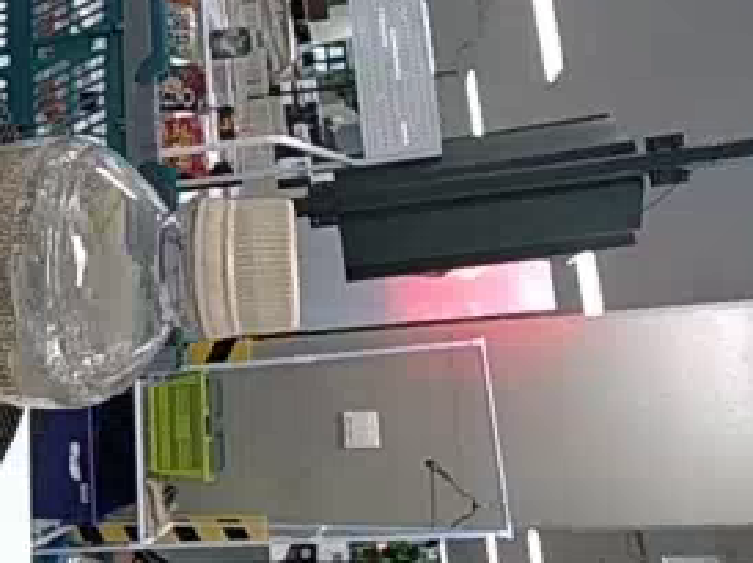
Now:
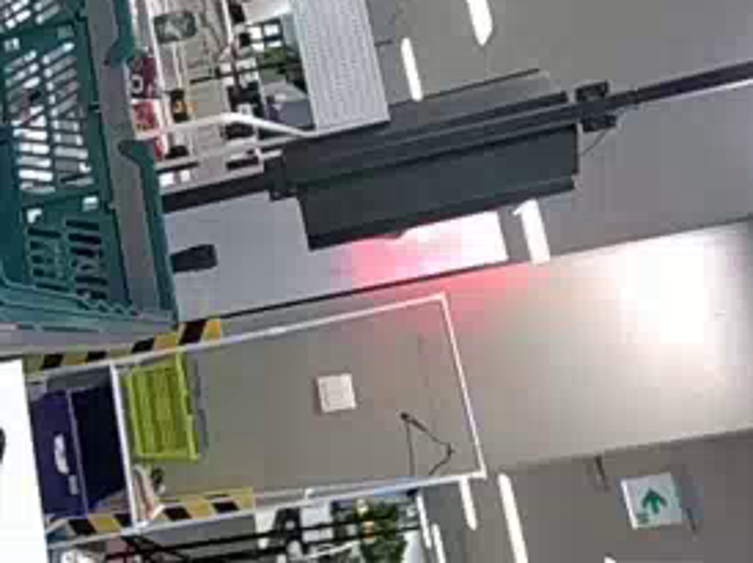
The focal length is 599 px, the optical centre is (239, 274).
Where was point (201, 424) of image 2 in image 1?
[219, 446]
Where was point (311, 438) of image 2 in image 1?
[332, 474]
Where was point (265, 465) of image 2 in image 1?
[280, 495]
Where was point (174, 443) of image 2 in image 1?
[189, 462]
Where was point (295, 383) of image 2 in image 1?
[320, 415]
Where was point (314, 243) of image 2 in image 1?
[353, 274]
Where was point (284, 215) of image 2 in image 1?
[323, 243]
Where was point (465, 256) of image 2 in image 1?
[512, 302]
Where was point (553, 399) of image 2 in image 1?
[593, 464]
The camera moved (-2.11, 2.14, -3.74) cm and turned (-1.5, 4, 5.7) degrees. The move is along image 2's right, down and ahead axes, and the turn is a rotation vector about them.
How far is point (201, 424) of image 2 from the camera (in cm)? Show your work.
Same point in image 1: (219, 446)
Lens distortion: small
Corrected for the turn = (219, 446) rotated by (1.5, -4, -5.7) degrees = (194, 433)
Disparity in y = 433 - 424 = 9 px, too small to triangulate
Depth ≈ 219.7 cm
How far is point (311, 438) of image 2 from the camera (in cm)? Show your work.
Same point in image 1: (332, 474)
Lens distortion: small
Corrected for the turn = (332, 474) rotated by (1.5, -4, -5.7) degrees = (307, 447)
Disparity in y = 447 - 438 = 9 px, too small to triangulate
Depth ≈ 216.8 cm
